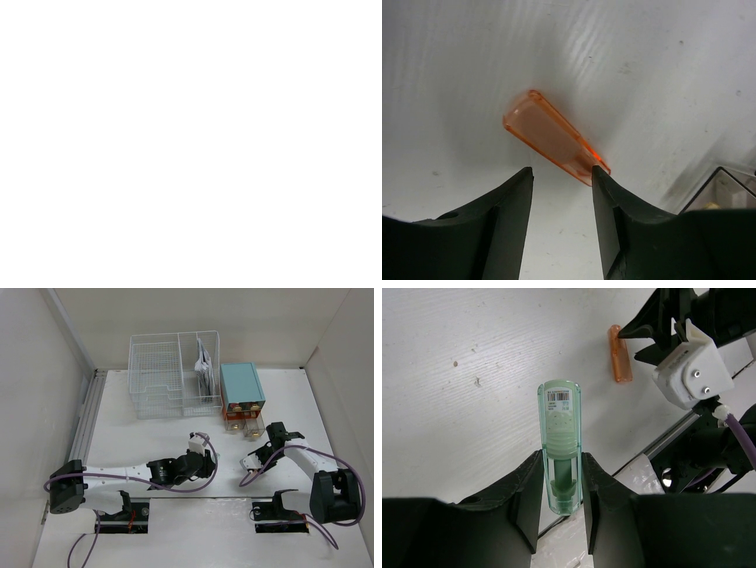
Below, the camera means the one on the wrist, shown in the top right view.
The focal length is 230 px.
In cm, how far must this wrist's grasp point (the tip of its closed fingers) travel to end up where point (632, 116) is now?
5.8

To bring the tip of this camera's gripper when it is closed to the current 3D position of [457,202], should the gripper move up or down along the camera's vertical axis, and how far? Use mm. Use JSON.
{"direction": "down", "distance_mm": 24}

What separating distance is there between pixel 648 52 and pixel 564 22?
0.167 ft

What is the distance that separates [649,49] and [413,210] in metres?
0.185

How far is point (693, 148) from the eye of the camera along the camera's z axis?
6.96 inches

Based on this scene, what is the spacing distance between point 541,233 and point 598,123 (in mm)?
110

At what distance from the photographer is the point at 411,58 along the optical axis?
0.110 m

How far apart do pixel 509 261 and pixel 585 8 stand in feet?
0.401

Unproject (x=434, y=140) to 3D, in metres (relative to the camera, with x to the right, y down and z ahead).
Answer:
(-0.079, -0.001, 0.134)

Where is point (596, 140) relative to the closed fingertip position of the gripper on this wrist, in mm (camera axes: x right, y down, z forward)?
(23, -20, 6)

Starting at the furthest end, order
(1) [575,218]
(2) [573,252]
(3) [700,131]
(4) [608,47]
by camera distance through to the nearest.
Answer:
(2) [573,252], (1) [575,218], (3) [700,131], (4) [608,47]

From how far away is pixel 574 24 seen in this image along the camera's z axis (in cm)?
11.6

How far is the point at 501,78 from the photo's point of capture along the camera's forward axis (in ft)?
0.405

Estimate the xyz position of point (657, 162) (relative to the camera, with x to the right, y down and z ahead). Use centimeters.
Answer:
(6.7, 1.6, 17.7)

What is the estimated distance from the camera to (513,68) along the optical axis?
12.2 centimetres

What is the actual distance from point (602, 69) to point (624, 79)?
16 millimetres

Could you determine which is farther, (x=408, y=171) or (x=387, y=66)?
(x=408, y=171)

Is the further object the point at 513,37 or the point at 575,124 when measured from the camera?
the point at 575,124

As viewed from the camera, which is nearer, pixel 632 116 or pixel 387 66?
pixel 387 66

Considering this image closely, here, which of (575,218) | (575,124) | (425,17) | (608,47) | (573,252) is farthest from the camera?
(573,252)

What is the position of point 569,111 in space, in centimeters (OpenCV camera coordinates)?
(-0.1, -1.9, 14.1)

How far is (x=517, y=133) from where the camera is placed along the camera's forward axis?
0.423 ft

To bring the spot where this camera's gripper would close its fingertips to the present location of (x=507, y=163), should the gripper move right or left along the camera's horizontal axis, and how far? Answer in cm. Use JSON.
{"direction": "left", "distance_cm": 3.6}

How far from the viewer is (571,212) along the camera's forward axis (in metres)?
0.188

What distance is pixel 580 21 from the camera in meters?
0.116

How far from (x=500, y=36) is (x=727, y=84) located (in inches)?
5.72

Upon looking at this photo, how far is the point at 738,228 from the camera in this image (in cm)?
3.2
